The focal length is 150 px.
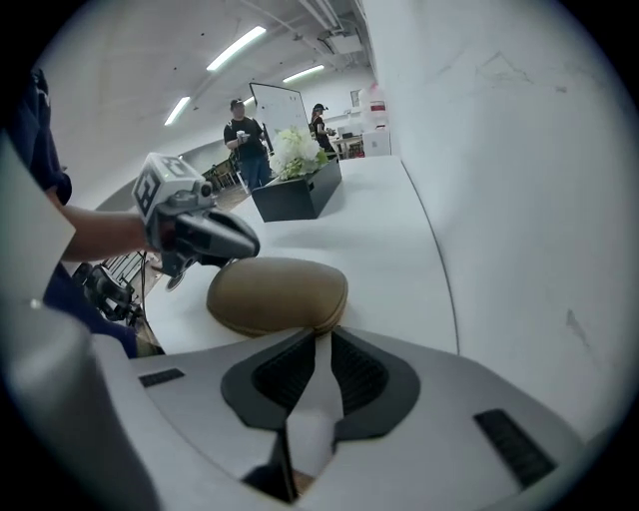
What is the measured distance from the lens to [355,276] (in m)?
0.17

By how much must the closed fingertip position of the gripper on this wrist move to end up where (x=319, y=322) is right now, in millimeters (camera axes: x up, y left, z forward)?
(-2, -4, 7)

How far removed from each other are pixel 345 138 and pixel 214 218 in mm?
3438

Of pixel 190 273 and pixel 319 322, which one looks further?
pixel 190 273

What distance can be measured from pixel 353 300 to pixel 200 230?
187 millimetres

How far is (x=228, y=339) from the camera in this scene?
14.7cm

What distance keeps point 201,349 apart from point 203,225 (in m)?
0.16

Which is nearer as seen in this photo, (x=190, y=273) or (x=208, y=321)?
(x=208, y=321)

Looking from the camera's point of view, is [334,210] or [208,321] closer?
[208,321]

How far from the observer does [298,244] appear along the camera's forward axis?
9.87 inches

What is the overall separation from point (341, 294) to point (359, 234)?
0.13 metres

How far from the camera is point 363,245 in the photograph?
0.21 m

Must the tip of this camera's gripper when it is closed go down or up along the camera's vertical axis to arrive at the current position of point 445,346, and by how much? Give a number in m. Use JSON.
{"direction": "down", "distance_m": 0.025}

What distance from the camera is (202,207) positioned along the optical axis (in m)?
0.17

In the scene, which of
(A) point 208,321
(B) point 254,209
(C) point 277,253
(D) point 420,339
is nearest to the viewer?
(D) point 420,339

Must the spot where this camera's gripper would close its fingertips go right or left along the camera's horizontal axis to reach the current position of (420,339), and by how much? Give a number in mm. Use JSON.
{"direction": "right", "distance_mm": 91}

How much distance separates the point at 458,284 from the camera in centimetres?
11.4

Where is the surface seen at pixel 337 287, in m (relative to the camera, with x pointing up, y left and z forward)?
(-0.029, -0.013, 0.124)

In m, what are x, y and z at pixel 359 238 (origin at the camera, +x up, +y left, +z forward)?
(0.024, -0.056, 0.223)

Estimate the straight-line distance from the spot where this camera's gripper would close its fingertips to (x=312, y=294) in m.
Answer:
0.02

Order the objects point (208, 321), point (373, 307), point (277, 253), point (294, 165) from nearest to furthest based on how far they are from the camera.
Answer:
point (373, 307)
point (208, 321)
point (277, 253)
point (294, 165)

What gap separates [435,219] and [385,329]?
0.17 metres

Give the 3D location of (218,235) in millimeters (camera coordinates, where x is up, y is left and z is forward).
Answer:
(21, 118, 151)

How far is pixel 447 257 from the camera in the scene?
0.14 m

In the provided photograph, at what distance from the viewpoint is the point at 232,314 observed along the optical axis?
109mm

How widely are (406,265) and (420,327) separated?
0.243 ft

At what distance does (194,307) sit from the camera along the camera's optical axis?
7.76 inches
